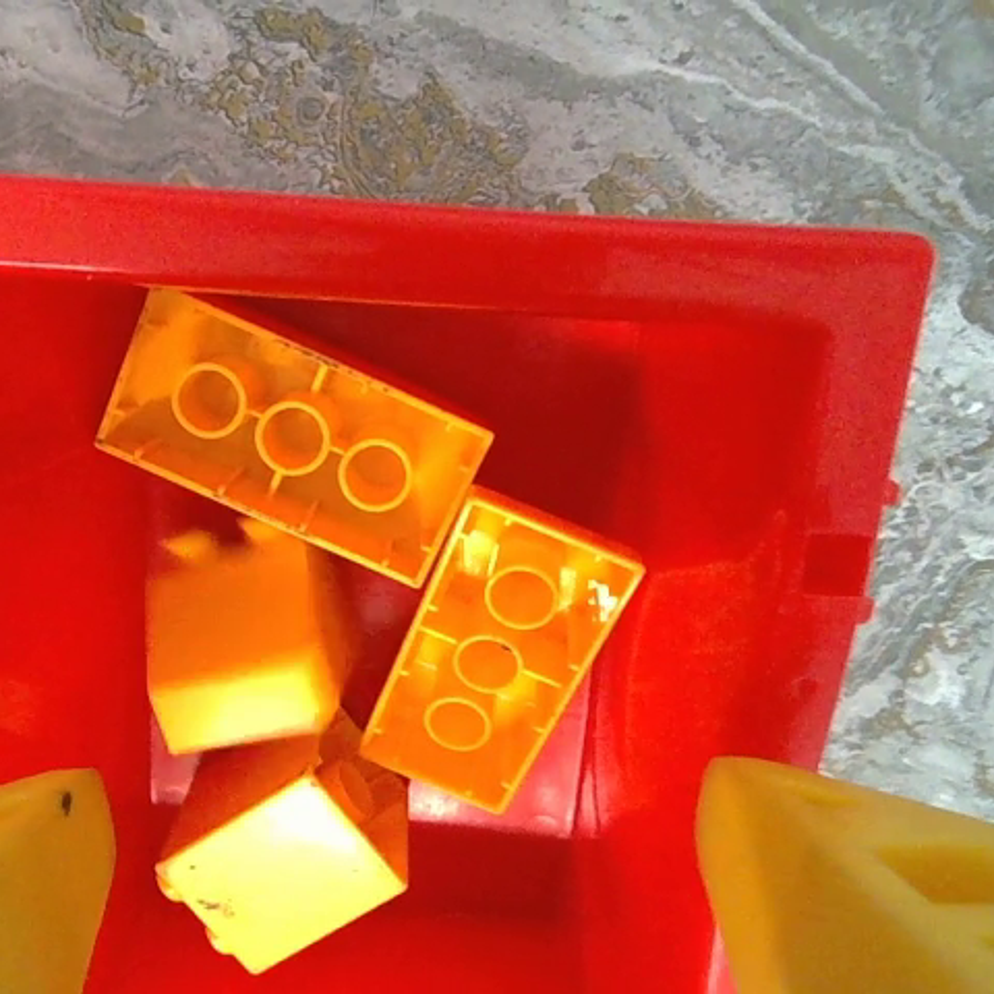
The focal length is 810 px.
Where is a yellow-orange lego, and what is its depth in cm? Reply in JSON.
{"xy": [524, 599], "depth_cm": 14.3}
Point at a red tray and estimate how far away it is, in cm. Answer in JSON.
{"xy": [686, 388], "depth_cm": 12.7}
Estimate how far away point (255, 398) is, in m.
0.140
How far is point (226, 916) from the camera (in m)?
0.153
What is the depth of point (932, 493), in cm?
16.4
